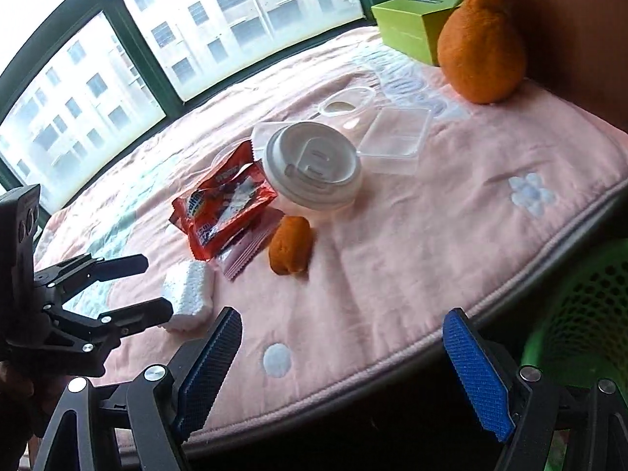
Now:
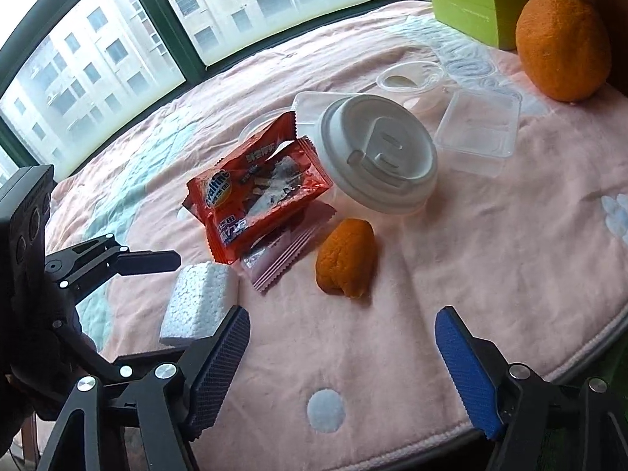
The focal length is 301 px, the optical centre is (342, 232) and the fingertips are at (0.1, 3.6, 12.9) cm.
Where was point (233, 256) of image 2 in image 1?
[209, 255]
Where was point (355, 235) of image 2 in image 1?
[293, 227]
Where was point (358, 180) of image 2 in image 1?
[295, 187]
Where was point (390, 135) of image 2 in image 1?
[319, 151]
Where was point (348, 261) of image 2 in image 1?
[289, 246]
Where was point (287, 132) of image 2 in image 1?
[247, 157]
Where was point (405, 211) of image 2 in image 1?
[334, 207]
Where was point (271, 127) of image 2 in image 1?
[234, 153]
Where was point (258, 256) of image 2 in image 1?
[228, 254]
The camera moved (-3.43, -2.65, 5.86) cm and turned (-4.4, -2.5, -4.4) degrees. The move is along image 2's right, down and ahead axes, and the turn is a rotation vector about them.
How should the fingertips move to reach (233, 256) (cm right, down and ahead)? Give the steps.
Same point in image 1: (209, 255)
Lens distortion: small
Corrected for the turn = (209, 255) rotated by (4.4, 2.5, 4.4) degrees = (224, 222)
Disparity in y = 222 - 256 = -34 px
Pixels from centre = 222 - 232 = -10 px
Depth = (focal length × move down - pixels from centre × move ahead) / disparity = (301 × (-2.65) - (-10) × 5.86) / (-34) = (-797.65 - (-58.6)) / (-34) = -739.05 / (-34) = 21.7 cm
Right of the camera ≈ -8.2 cm
Down from the camera ≈ 1.8 cm
Offset = (right, down, depth) - fingertips = (-8.2, 1.8, 21.7) - (0.1, 3.6, 12.9) = (-8.3, -1.8, 8.8) cm
Is that point where the fingertips would close? no
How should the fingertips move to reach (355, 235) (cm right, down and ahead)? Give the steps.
Same point in image 1: (293, 227)
Lens distortion: small
Corrected for the turn = (293, 227) rotated by (4.4, 2.5, 4.4) degrees = (308, 201)
Disparity in x = 308 - 355 = -47 px
Pixels from centre = 308 - 342 = -34 px
Depth = (focal length × move right - pixels from centre × move ahead) / disparity = (301 × (-3.43) - (-34) × 5.86) / (-47) = (-1032.43 - (-199.24)) / (-47) = -833.19 / (-47) = 17.7 cm
Right of the camera = (x - centre x) × depth / focal length = (355 - 342) × 17.7 / 301 = 0.8 cm
Down from the camera = (y - centre y) × depth / focal length = (235 - 232) × 17.7 / 301 = 0.2 cm
Offset = (right, down, depth) - fingertips = (0.8, 0.2, 17.7) - (0.1, 3.6, 12.9) = (0.7, -3.4, 4.8) cm
Is that point where the fingertips would close? no
